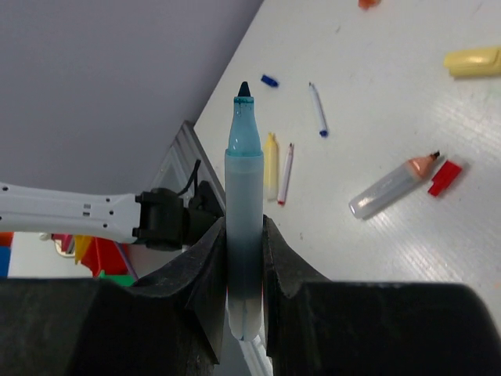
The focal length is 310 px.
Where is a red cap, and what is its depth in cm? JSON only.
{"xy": [444, 177], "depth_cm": 27.3}
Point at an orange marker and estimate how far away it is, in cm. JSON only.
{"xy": [391, 188], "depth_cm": 31.4}
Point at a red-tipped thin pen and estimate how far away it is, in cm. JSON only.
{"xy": [286, 173], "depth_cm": 43.8}
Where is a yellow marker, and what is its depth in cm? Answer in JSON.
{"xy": [272, 165], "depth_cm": 45.6}
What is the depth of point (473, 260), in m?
0.255
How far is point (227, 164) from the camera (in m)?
0.110
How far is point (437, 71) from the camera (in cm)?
30.5
